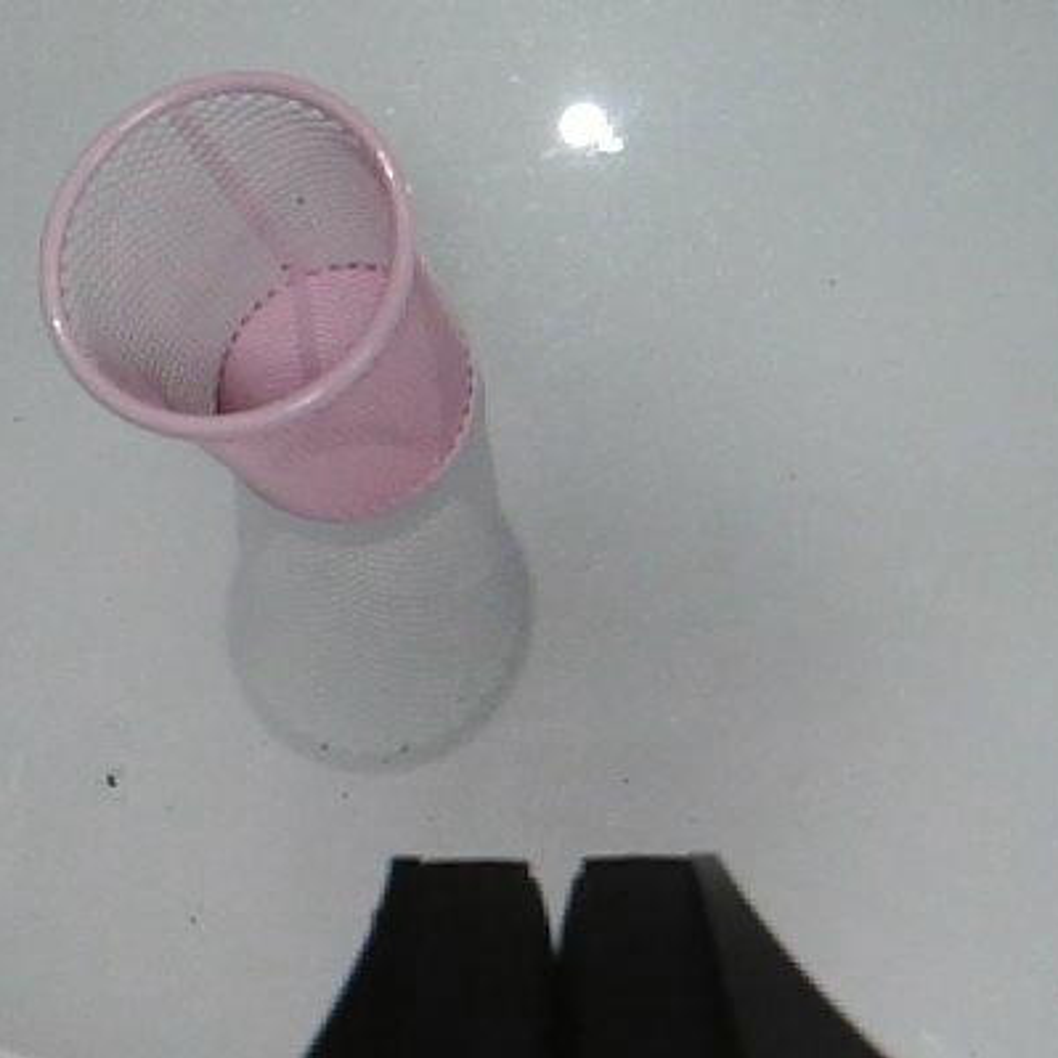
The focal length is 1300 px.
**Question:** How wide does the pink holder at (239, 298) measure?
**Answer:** 3.2in

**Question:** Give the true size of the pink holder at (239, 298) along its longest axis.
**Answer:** 4.7in

